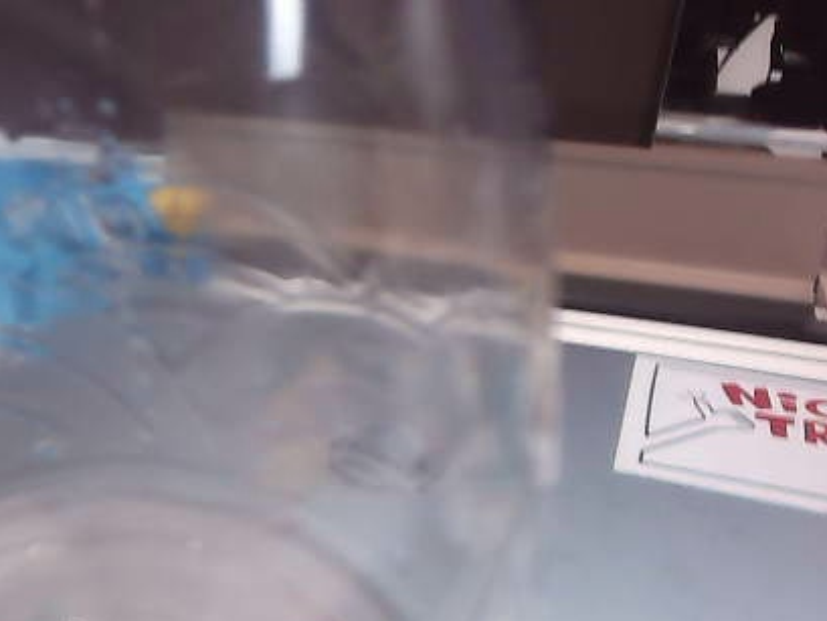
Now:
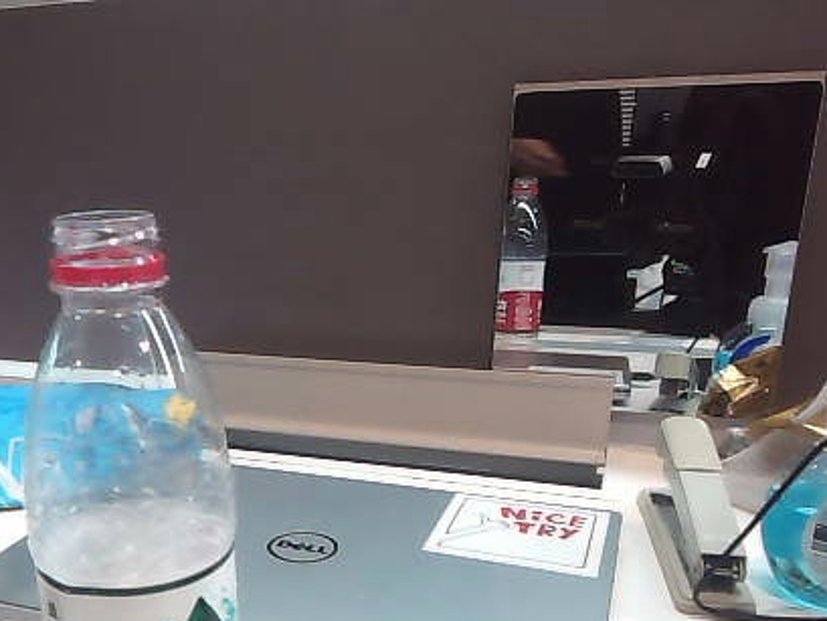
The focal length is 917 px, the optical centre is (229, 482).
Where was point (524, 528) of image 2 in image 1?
[780, 429]
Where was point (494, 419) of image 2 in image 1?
[648, 228]
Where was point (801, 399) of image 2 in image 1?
out of view
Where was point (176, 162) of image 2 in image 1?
out of view
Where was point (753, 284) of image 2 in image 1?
out of view
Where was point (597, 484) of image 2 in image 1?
out of view
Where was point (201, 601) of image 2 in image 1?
out of view
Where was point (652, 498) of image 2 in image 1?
out of view
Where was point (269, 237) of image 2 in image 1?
out of view
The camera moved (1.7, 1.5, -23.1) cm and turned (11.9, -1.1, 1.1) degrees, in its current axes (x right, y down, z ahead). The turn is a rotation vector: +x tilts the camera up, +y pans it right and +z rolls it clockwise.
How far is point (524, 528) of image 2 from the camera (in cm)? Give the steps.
Same point in image 1: (780, 429)
Lens distortion: small
Without the rotation = (780, 429) rotated by (-11.9, 1.1, -1.1) degrees = (810, 610)
Parallax in x = 810 - 524 = 286 px
Pixels from centre = 810 - 229 = 581 px
Depth = (focal length × move right - pixels from centre × move ahead) / parallax = (917 × 1.7 - 581 × (-23.1)) / 286 = (1558.9 - (-13421.1)) / 286 = 14980 / 286 = 52.4 cm
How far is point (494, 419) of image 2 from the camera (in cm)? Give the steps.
Same point in image 1: (648, 228)
Lens distortion: small
Without the rotation = (648, 228) rotated by (-11.9, 1.1, -1.1) degrees = (651, 415)
Parallax in x = 651 - 494 = 157 px
Pixels from centre = 651 - 229 = 422 px
Depth = (focal length × move right - pixels from centre × move ahead) / parallax = (917 × 1.7 - 422 × (-23.1)) / 157 = (1558.9 - (-9748.2)) / 157 = 11307.1 / 157 = 72.0 cm
